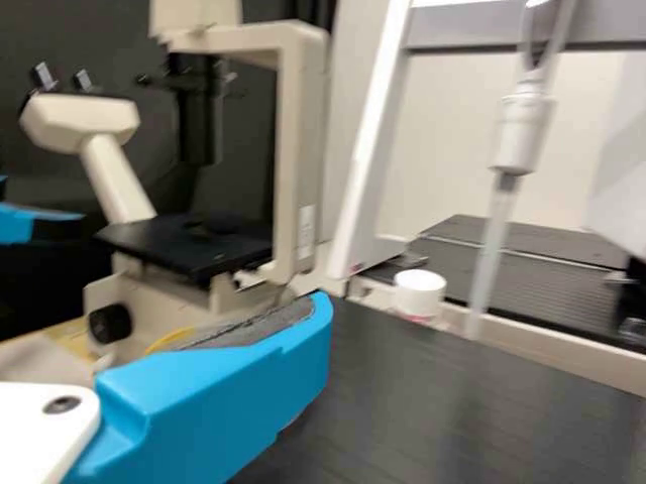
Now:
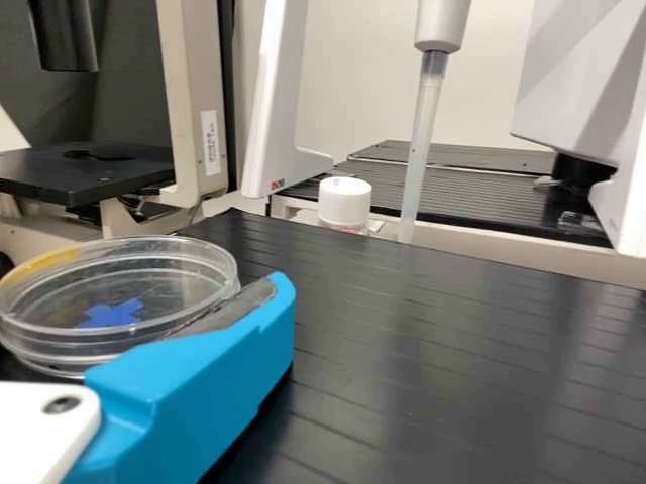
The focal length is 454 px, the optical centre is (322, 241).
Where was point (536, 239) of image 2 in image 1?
[601, 345]
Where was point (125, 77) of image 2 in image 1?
[226, 147]
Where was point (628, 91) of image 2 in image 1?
out of view
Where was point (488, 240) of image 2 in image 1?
[553, 340]
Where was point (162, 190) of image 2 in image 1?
[261, 266]
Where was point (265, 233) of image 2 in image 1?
[349, 319]
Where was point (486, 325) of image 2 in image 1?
[542, 435]
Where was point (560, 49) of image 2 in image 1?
[633, 159]
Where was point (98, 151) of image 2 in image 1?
[209, 224]
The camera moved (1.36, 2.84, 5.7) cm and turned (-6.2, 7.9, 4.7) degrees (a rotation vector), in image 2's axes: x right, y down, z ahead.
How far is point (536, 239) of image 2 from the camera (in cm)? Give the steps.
Match in image 1: (601, 345)
Lens distortion: small
Corrected for the turn = (601, 345) rotated by (6.2, -7.9, -4.7) degrees = (522, 270)
Disparity in y = 270 - 239 = 31 px
Pixels from centre = 270 - 241 = 29 px
Depth = (focal length * move down - pixels from centre * move ahead) / disparity = (454 * 2.84 - 29 * 5.7) / 31 = (1289.36 - 165.3) / 31 = 1124.06 / 31 = 36.3 cm
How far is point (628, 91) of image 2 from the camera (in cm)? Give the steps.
Match in image 1: out of view, so can't triangulate
Estimated depth: about 35.5 cm
